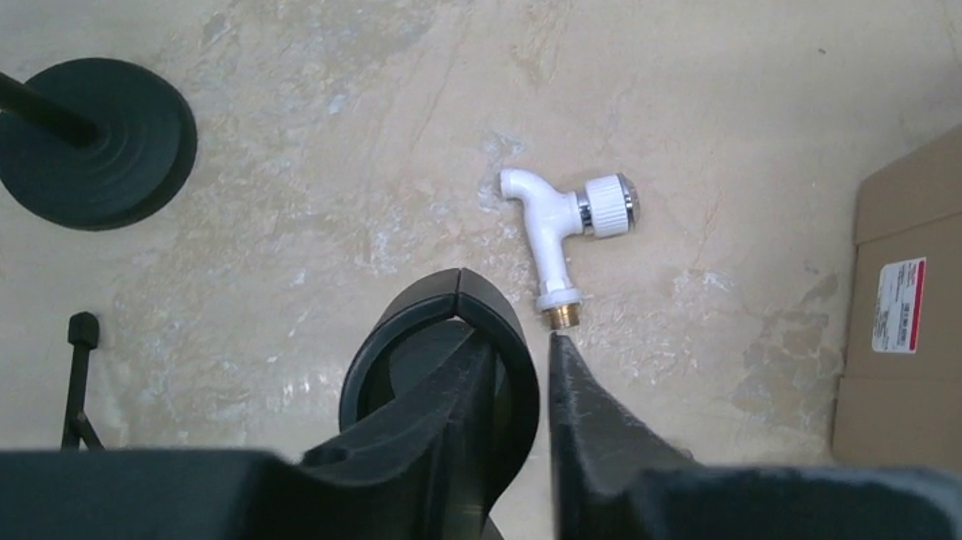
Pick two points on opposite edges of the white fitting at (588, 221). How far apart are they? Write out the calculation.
True span ≈ 6.9 cm
Edges: (530, 240), (637, 207)
Apparent span = √((637 − 530)² + (240 − 207)²) = 112 px
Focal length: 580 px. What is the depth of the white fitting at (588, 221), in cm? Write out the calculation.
Distance from the camera = focal length × true span / apparent span = 580 × 6.9 / 112 = 35.7 cm
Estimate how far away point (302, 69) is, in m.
0.386
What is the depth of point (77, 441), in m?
0.312
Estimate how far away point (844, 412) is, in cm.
36.8
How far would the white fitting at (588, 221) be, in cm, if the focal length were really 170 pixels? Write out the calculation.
Distance from the camera = focal length × true span / apparent span = 170 × 6.9 / 112 = 10.5 cm
